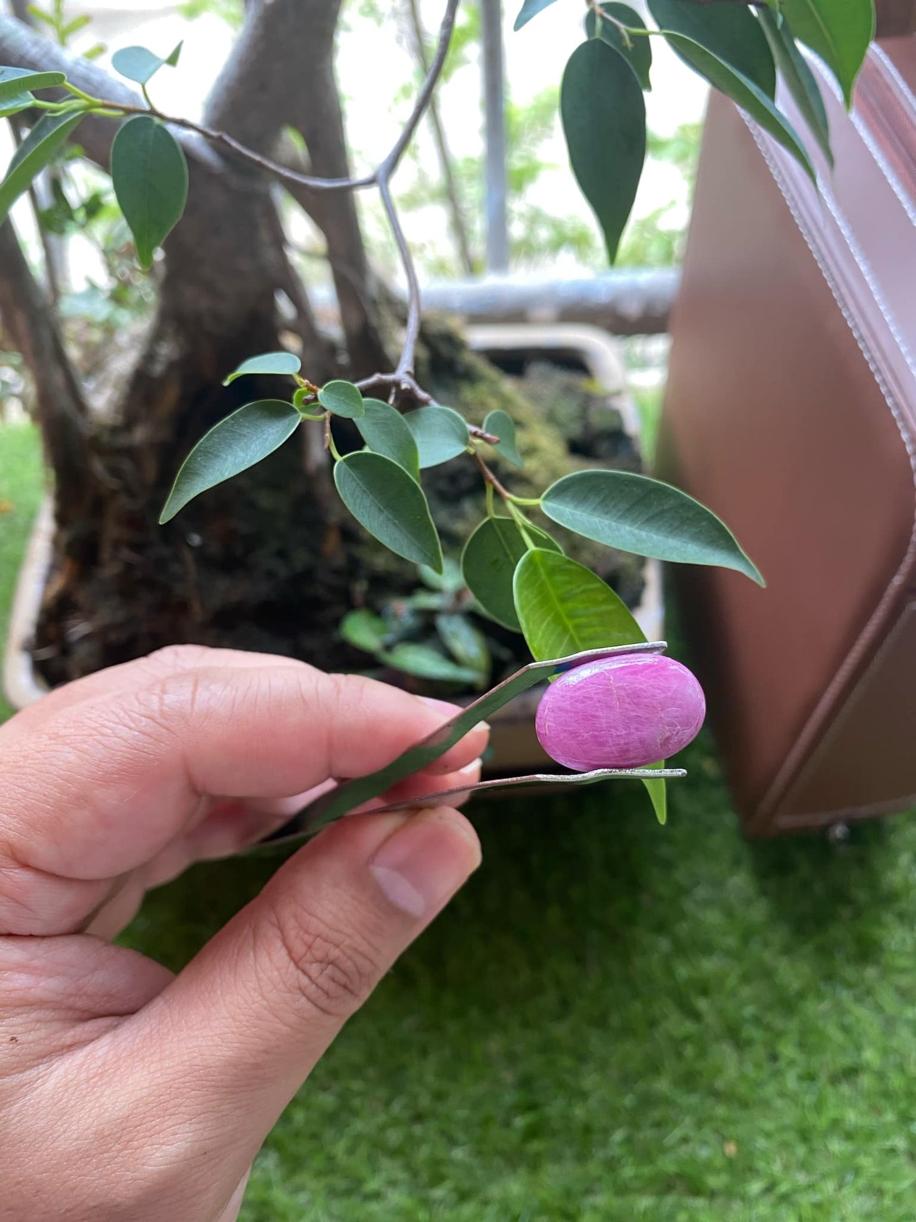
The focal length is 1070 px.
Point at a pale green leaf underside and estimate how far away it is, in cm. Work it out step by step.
Location: (568, 607)
Endpoints: (515, 577), (634, 643)
Apparent size = sqrt((634 - 515)**2 + (643 - 577)**2) = 136 px
Real size ~ 2.4 cm
Depth = focal length * real size / apparent size = 1070 * 2.4 / 136 = 18.9 cm
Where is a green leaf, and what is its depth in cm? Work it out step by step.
Location: (603, 132)
Endpoints: (594, 39), (613, 259)
Apparent size = sqrt((613 - 594)**2 + (259 - 39)**2) = 221 px
Real size ~ 4.3 cm
Depth = focal length * real size / apparent size = 1070 * 4.3 / 221 = 20.8 cm
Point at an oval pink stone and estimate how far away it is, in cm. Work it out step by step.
Location: (619, 713)
Endpoints: (536, 728), (702, 697)
Apparent size = sqrt((702 - 536)**2 + (728 - 697)**2) = 169 px
Real size ~ 2.6 cm
Depth = focal length * real size / apparent size = 1070 * 2.6 / 169 = 16.5 cm
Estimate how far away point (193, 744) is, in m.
0.240
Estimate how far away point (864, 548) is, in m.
0.261
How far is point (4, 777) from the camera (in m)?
0.224
